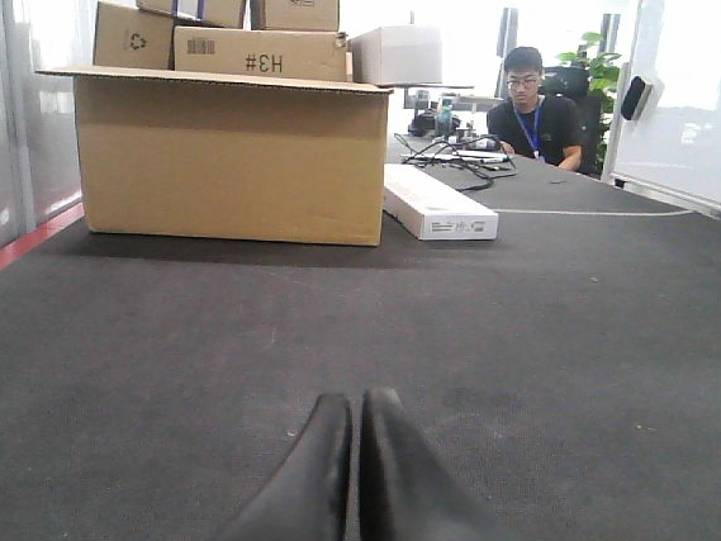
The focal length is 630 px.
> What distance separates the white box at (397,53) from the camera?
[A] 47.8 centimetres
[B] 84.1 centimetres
B
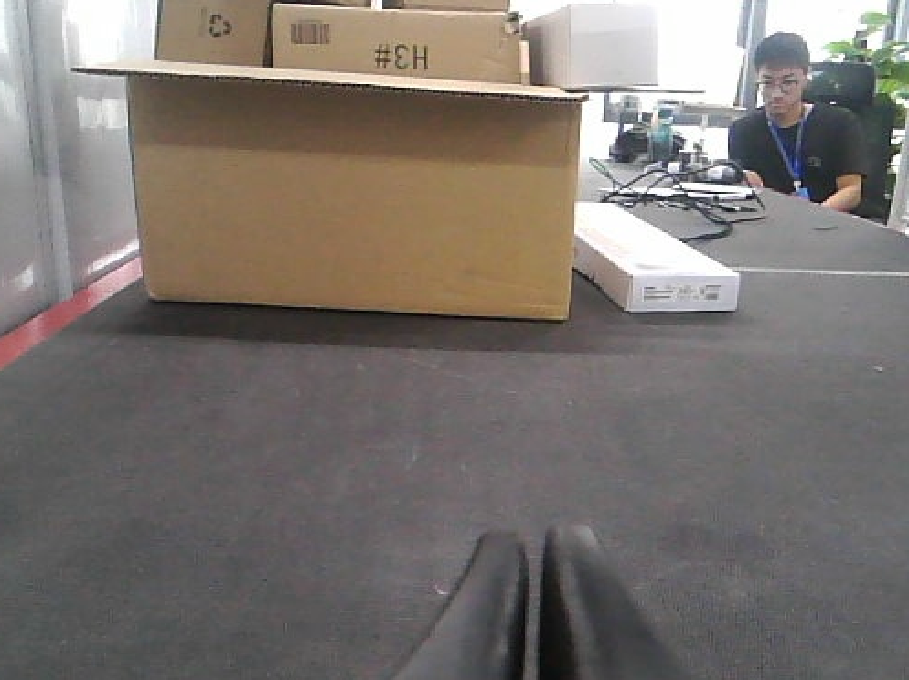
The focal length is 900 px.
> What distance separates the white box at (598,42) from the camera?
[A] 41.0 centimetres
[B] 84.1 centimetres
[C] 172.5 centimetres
B
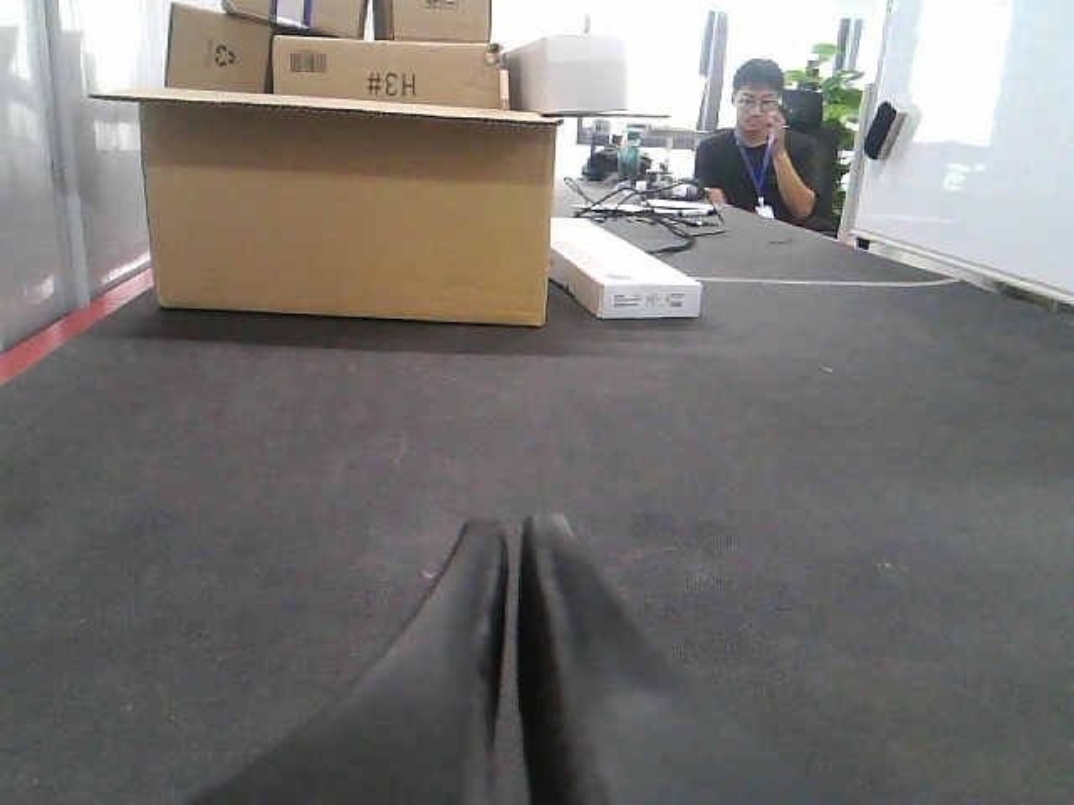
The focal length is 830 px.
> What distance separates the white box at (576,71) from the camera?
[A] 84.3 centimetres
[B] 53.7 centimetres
A
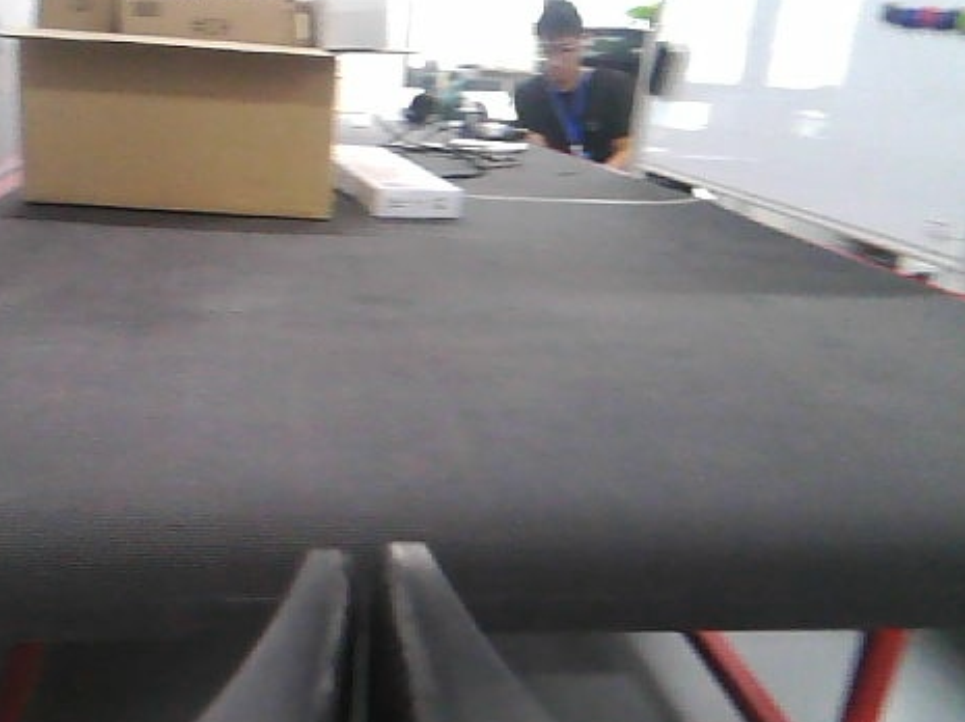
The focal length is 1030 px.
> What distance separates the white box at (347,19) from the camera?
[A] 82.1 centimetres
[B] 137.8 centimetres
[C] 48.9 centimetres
B
